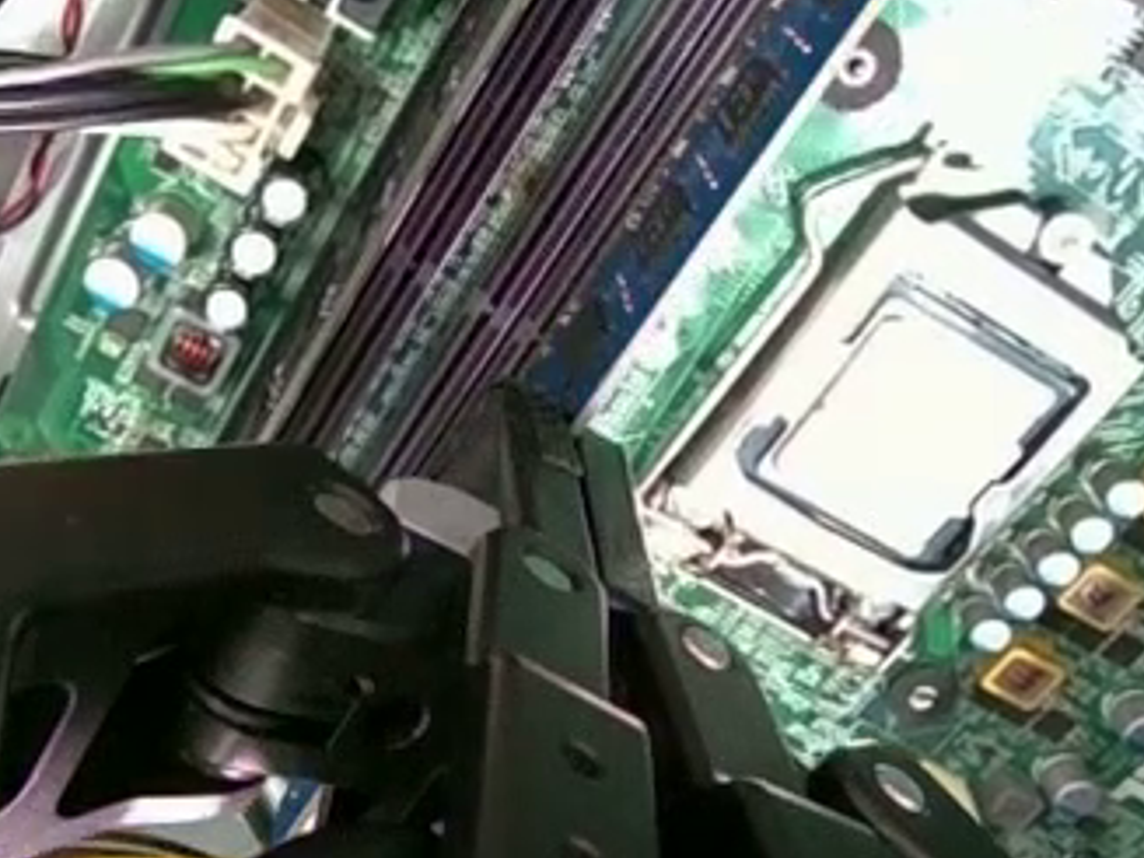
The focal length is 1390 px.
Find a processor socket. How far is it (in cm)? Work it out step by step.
Position in the image: (932, 369)
Edge pixels: (749, 548), (1036, 261)
Apparent size = √((1036 - 749)² + (548 - 261)²) = 406 px
Actual size ≈ 5.8 cm
Distance = focal length × actual size / apparent size = 1390 × 5.8 / 406 = 19.9 cm
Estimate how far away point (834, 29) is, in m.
0.18
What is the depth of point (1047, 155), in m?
0.19
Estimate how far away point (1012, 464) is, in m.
0.21
